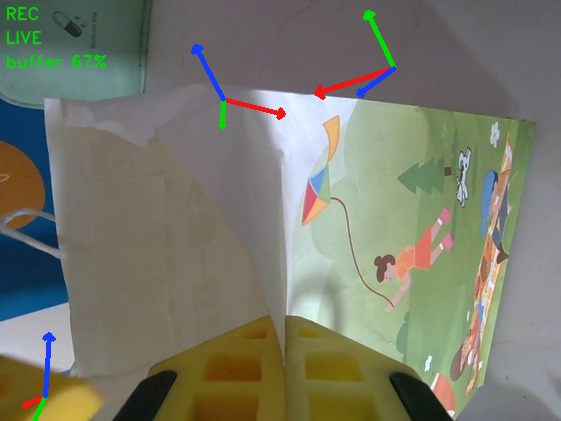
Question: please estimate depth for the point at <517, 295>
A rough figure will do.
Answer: 26 cm

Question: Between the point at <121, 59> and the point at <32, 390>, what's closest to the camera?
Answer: the point at <32, 390>

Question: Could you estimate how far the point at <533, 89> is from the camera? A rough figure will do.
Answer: 24 cm

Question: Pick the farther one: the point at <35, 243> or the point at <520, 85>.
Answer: the point at <35, 243>

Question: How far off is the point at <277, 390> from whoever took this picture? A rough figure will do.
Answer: 6 cm

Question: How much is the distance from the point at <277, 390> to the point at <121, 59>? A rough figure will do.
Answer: 65 cm

